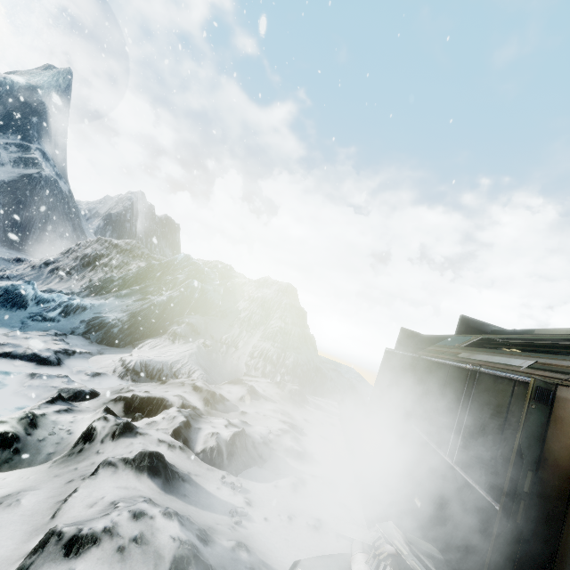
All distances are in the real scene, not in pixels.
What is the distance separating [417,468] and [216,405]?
4.72 m

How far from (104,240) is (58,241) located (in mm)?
21691

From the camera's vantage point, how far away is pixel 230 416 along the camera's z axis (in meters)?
7.18

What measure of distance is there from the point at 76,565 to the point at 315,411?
27.7 feet

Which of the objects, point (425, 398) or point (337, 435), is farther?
point (337, 435)

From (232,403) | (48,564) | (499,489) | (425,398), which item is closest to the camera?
(48,564)

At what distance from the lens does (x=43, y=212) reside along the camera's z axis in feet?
115

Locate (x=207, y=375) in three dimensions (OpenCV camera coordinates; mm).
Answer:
(-2843, 3298, 10398)

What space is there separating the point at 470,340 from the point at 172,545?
6863 mm

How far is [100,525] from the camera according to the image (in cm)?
246

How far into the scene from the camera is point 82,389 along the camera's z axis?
676cm

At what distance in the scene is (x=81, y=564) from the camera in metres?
2.20

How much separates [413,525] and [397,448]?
1801 mm

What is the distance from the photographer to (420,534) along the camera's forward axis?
4328 millimetres

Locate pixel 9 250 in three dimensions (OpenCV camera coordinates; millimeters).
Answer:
(-29378, -3654, 30375)

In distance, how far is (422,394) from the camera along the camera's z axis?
594cm

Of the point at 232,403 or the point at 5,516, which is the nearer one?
the point at 5,516

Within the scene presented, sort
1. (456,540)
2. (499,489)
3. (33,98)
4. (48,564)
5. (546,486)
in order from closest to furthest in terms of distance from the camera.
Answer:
1. (48,564)
2. (546,486)
3. (499,489)
4. (456,540)
5. (33,98)

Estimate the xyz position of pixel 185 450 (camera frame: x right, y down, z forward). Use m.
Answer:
(-1.67, 2.77, 4.79)

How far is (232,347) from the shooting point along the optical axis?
43.7 feet

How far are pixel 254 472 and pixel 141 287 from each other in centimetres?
1275

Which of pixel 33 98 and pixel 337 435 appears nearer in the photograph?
pixel 337 435

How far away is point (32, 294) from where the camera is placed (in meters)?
10.9
